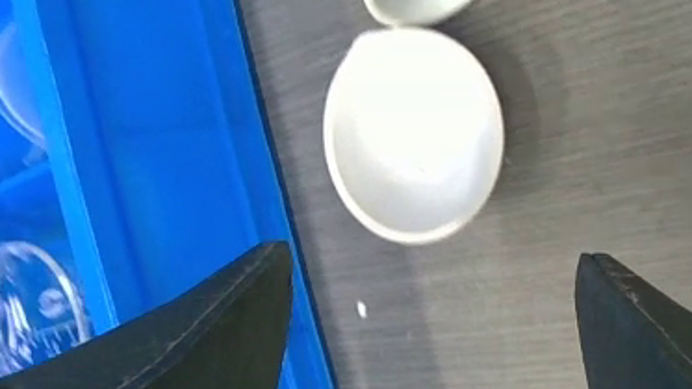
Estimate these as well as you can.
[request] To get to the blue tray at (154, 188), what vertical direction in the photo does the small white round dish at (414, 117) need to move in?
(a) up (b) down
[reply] (b) down
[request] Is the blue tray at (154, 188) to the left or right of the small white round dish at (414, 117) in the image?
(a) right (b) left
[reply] (b) left
